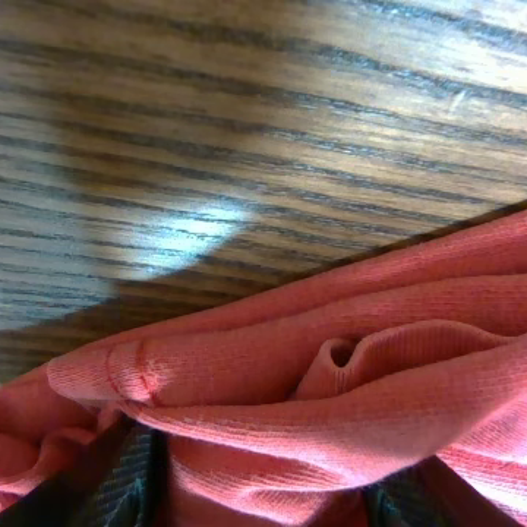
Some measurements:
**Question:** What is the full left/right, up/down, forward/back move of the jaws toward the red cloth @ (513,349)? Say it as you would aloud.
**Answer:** right thirty-four millimetres; up thirty-five millimetres; back nineteen millimetres

